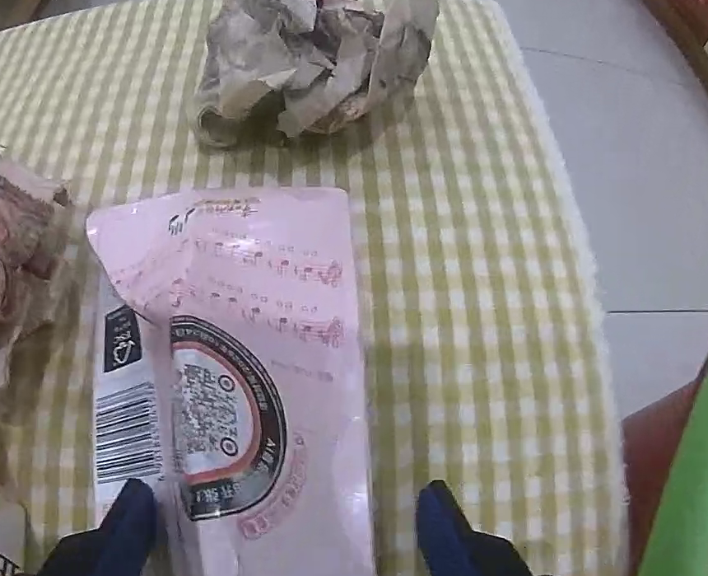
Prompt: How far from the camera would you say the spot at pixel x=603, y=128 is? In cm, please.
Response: 84.9 cm

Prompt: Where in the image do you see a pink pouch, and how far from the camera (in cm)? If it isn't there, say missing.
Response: x=263, y=404, 9.3 cm

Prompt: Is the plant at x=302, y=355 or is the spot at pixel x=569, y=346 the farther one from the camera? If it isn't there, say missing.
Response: missing

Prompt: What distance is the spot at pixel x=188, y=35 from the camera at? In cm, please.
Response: 20.9 cm

